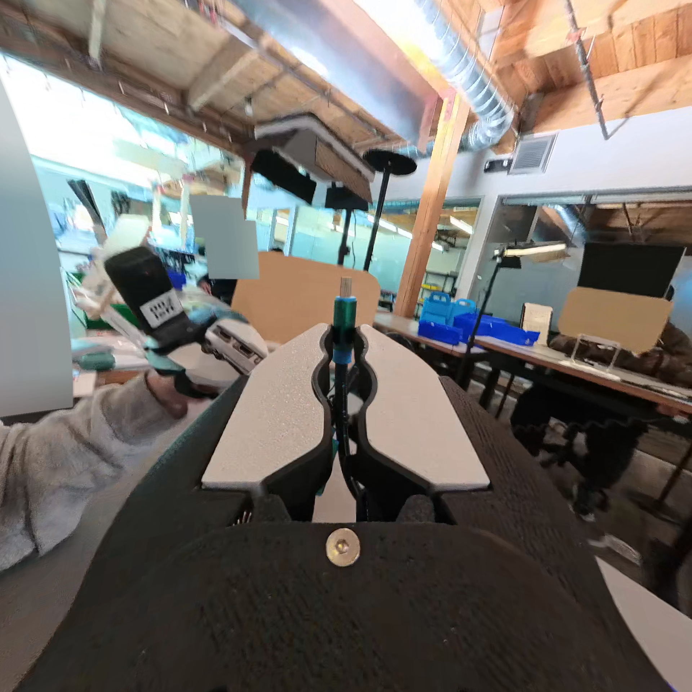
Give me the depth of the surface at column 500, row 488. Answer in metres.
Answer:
0.06 m from the camera.
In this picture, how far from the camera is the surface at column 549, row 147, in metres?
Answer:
3.25 m or so.
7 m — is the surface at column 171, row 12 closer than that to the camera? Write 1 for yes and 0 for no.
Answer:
1
